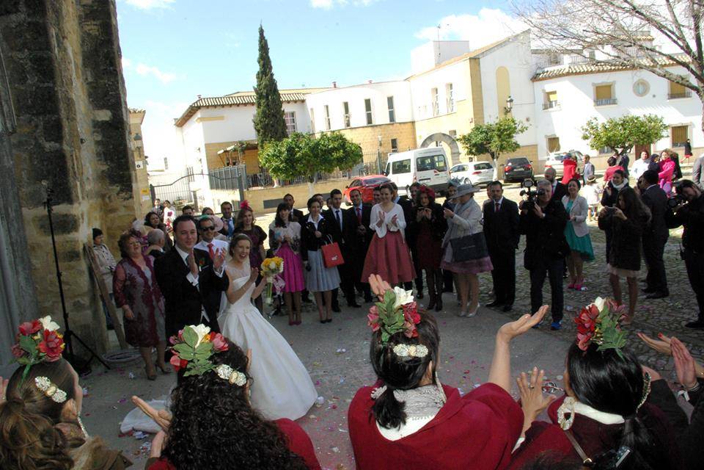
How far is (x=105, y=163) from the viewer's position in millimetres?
7988

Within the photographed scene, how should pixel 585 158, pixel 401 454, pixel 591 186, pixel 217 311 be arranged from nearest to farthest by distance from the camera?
1. pixel 401 454
2. pixel 217 311
3. pixel 591 186
4. pixel 585 158

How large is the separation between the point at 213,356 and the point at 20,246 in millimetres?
5265

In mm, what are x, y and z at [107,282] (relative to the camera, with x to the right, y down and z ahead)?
(-3289, 636, 7125)

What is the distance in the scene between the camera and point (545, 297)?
7613 mm

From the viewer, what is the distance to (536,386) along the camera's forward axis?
89.6 inches

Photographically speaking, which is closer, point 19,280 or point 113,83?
point 19,280

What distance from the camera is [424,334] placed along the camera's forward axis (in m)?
2.19

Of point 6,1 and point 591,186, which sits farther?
point 591,186

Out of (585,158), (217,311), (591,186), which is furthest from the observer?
(585,158)

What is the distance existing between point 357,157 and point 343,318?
72.1 feet

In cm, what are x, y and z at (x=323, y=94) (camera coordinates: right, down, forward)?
(-223, -1080, 4075)

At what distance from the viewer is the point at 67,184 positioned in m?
6.19

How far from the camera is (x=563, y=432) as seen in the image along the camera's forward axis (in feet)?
6.49

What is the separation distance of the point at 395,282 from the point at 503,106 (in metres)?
30.5

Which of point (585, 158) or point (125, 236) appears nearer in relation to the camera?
point (125, 236)

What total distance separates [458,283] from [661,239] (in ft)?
8.65

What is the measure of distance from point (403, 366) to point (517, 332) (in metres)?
0.71

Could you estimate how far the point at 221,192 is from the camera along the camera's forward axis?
2939 centimetres

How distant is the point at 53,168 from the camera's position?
20.0 feet

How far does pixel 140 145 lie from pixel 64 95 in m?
22.1

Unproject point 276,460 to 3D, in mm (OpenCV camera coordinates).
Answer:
(-242, 717, 1689)

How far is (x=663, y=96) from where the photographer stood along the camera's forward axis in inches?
1347
